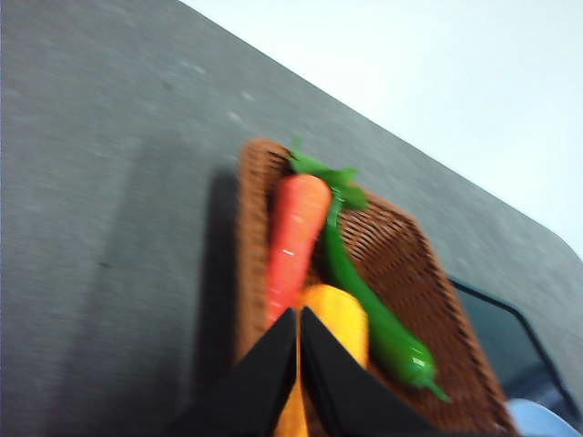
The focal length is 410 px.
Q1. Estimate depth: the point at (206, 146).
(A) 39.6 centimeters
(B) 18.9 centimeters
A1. (A)

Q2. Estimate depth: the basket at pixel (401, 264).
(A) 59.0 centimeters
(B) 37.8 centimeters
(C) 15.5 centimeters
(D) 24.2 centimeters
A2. (B)

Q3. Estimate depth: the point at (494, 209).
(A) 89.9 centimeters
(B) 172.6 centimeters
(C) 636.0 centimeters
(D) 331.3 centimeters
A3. (A)

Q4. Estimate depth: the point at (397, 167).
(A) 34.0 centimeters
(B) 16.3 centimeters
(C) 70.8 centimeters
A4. (C)

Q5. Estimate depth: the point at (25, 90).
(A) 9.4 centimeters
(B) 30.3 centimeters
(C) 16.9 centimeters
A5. (B)

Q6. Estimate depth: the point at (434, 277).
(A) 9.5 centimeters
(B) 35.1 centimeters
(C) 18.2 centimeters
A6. (B)

